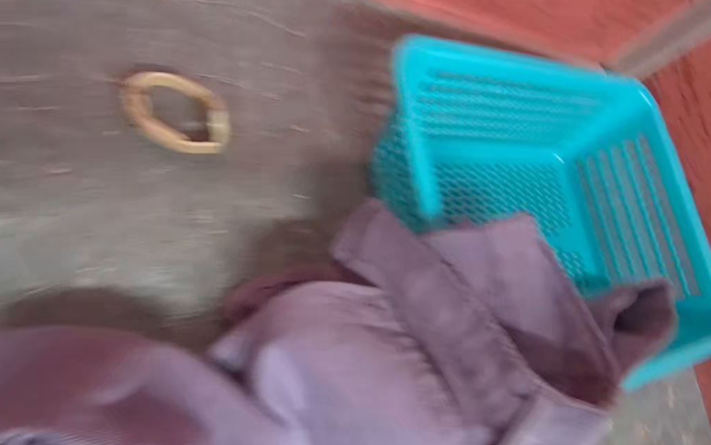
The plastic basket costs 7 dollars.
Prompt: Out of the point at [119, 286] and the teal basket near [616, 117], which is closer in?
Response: The point at [119, 286], I think.

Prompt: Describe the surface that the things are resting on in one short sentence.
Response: They are on a worn grey floor that looks like concrete.

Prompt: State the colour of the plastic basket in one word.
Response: Turquoise

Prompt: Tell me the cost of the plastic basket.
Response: 7 dollars

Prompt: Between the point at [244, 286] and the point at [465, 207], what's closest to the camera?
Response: The point at [244, 286] is closest.

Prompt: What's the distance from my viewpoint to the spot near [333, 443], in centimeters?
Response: 25.4 centimetres from the camera.

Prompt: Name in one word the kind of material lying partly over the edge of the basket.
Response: Fabric

